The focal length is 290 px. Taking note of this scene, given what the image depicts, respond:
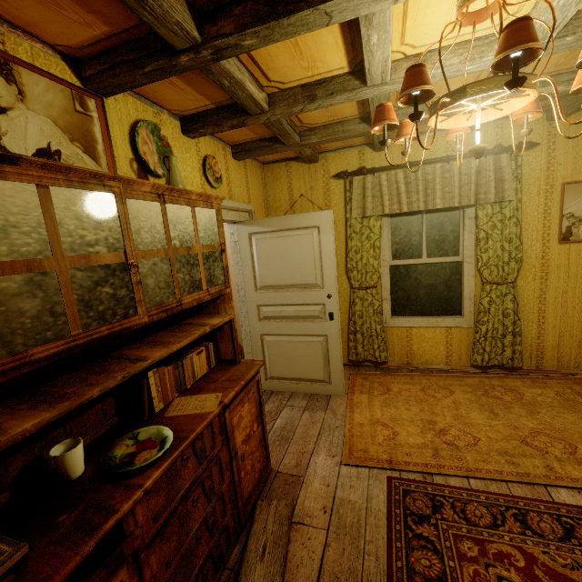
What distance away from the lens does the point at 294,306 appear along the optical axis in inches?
132

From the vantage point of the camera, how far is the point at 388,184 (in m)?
3.43

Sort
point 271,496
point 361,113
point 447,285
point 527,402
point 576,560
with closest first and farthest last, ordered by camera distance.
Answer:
point 576,560, point 271,496, point 361,113, point 527,402, point 447,285

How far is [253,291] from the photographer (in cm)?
346

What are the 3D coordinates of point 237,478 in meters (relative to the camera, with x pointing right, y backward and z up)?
(-0.34, -1.87, -1.20)

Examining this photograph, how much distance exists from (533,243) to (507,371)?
61.3 inches

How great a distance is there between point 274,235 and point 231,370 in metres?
1.66

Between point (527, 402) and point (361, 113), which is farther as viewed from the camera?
point (527, 402)

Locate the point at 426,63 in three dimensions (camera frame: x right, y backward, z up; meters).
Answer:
(0.85, -1.82, 1.42)

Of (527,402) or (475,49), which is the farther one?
(527,402)

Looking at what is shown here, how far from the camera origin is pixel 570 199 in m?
3.07

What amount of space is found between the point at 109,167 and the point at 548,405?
4245mm

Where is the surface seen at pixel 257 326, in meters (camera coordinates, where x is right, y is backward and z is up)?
(-0.40, -3.53, -0.44)

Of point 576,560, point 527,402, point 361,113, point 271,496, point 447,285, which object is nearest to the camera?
point 576,560

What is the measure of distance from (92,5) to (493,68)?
66.1 inches

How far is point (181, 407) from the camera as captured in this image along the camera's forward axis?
1697 millimetres

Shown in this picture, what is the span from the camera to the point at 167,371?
1.77 meters

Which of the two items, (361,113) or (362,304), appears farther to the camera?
(362,304)

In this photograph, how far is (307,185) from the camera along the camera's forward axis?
3.87 m

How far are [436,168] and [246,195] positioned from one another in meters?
2.19

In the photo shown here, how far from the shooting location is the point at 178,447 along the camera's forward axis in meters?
1.36

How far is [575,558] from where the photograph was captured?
62.5 inches

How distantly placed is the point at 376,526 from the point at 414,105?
7.92ft
